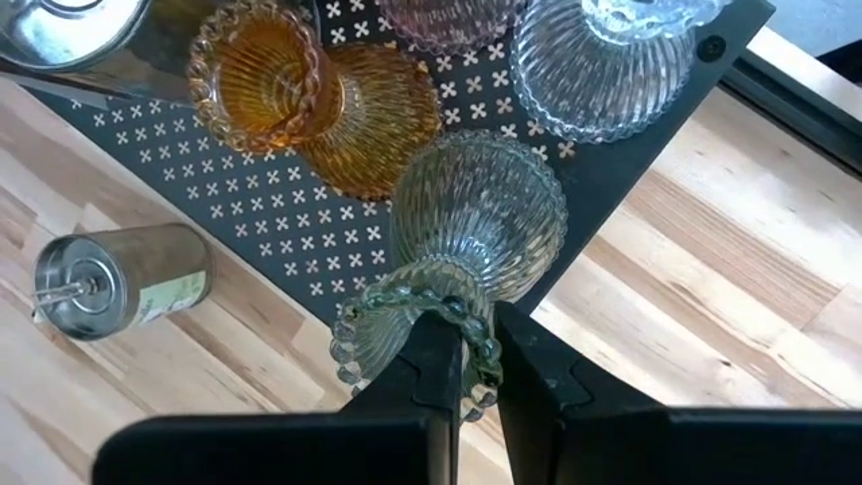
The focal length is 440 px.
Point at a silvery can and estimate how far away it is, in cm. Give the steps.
Position in the image: (121, 276)
Endpoints: (118, 231), (128, 326)
Apparent size = √((128 − 118)² + (326 − 231)²) = 96 px
Actual size ≈ 6.9 cm
Depth = focal length × actual size ÷ apparent size = 440 × 6.9 ÷ 96 = 31.6 cm
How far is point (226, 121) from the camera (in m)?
0.11
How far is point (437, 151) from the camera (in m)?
0.14
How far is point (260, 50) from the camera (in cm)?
10.9
